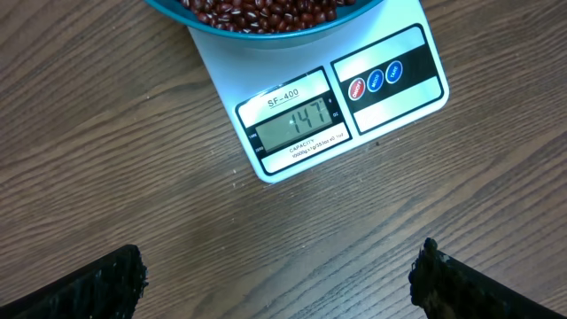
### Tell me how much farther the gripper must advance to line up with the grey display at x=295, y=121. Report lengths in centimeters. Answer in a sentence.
The remaining forward travel before the fingers are even with the grey display at x=295, y=121 is 12.6 centimeters.

